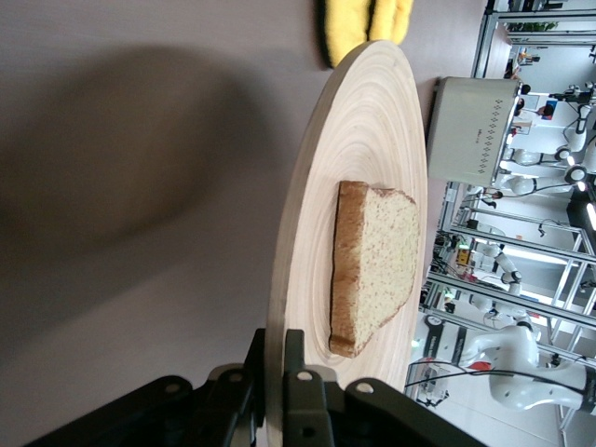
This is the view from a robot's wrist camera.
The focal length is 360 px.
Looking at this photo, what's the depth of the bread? 245 mm
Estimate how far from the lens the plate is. 246 mm
